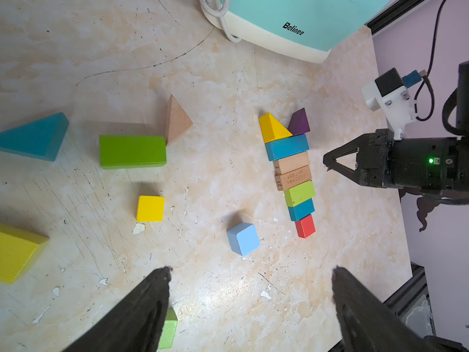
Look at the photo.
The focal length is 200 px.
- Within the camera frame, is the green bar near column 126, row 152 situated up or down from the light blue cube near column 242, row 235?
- up
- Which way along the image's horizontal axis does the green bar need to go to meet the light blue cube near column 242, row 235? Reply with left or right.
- right
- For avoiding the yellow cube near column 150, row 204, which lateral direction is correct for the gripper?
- right
